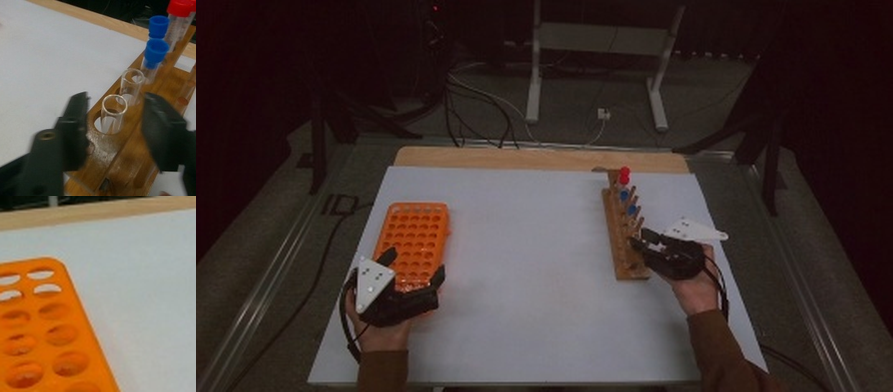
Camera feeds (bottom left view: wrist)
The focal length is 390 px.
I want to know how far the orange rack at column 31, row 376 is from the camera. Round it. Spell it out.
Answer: Twenty centimetres.
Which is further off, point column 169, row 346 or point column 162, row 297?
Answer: Point column 162, row 297.
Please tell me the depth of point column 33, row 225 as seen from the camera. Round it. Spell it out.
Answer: Forty-eight centimetres.
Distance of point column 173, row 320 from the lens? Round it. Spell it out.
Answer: Thirty centimetres.
